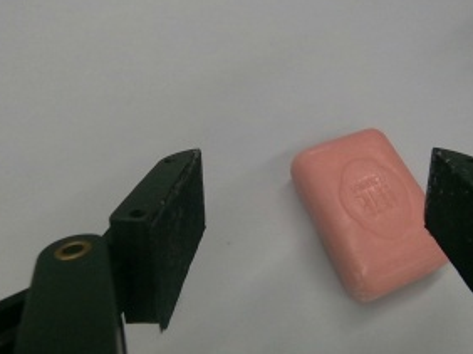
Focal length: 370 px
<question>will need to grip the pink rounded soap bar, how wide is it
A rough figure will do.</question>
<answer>About 53 millimeters</answer>
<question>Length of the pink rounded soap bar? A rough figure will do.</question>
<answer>About 75 millimeters</answer>
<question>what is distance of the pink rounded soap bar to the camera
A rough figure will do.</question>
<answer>About 167 millimeters</answer>
